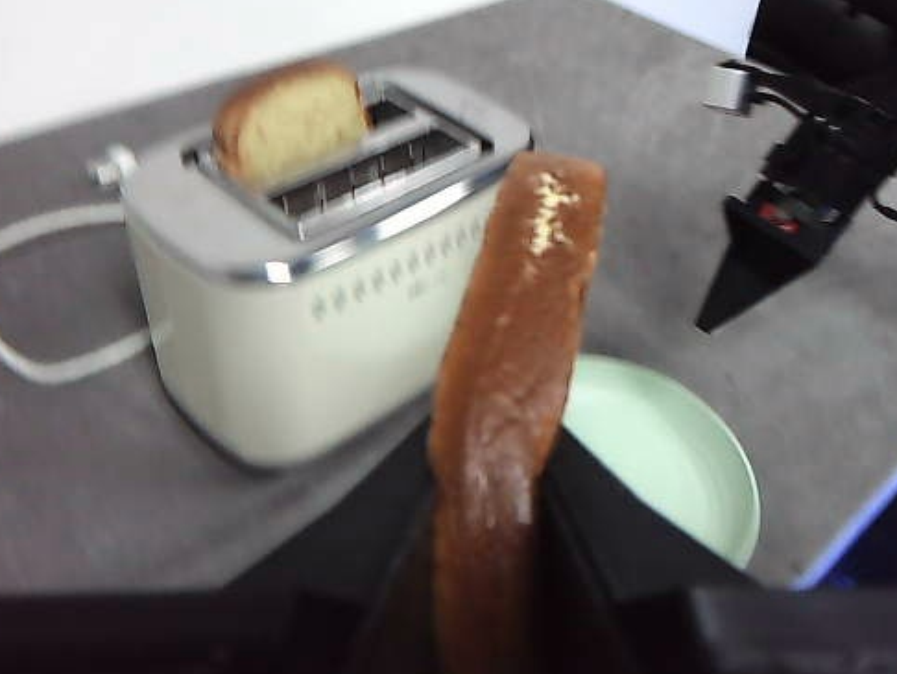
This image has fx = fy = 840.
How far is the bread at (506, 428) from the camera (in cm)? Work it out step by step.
Physical size ≈ 1.6 cm
Opposite edges: (432, 418), (556, 436)
Apparent size = √((556 − 432)² + (436 − 418)²) = 125 px
Distance = focal length × physical size ÷ apparent size = 840 × 1.6 ÷ 125 = 10.8 cm
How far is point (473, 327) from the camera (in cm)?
10.6
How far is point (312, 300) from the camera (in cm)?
44.7
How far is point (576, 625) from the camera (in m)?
0.090
